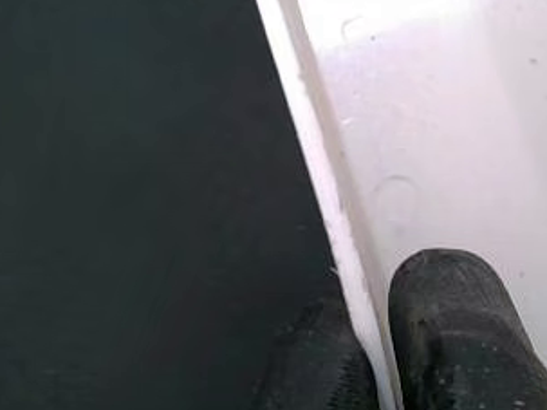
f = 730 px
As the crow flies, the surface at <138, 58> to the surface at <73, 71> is 33 mm.
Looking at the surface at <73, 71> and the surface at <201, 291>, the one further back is the surface at <73, 71>.
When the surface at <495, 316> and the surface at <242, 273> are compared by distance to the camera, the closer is the surface at <495, 316>.
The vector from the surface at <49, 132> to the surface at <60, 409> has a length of 115 mm.
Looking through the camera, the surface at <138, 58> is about 309 mm away.
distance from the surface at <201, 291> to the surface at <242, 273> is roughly 20 mm
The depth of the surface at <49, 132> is 318 mm.
